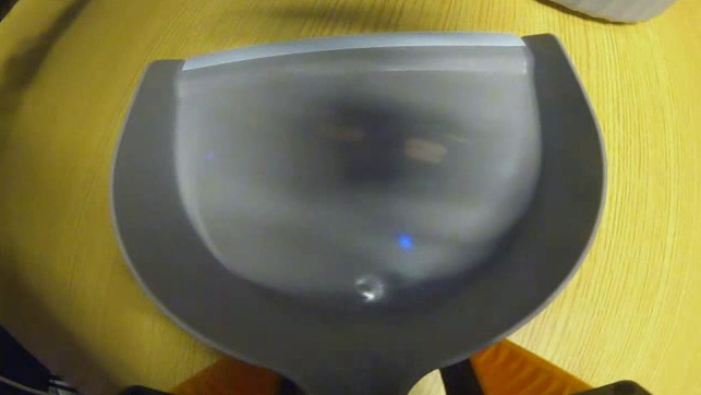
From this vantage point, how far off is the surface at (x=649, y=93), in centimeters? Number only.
13.8
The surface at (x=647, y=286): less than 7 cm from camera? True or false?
false
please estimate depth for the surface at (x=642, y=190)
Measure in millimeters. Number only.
129
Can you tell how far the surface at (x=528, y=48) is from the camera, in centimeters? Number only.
13.9
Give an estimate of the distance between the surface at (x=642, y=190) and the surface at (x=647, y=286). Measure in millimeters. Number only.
56
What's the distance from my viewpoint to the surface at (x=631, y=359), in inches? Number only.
4.4
